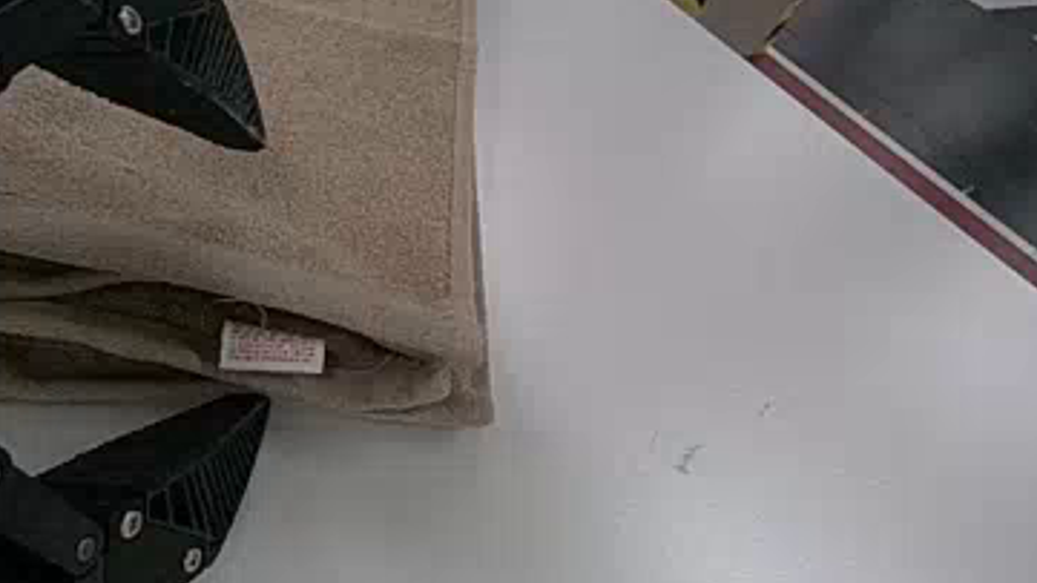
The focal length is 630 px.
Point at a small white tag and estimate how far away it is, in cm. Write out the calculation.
Location: (271, 348)
Opposite edges: (222, 344), (322, 360)
Size in the image = √((322 - 222)² + (360 - 344)²) = 101 px
True size ≈ 2.9 cm
Depth = focal length · true size / size in the image = 630 · 2.9 / 101 = 18.1 cm
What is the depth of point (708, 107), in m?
0.422
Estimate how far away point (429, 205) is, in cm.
25.3
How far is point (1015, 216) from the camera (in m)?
2.537
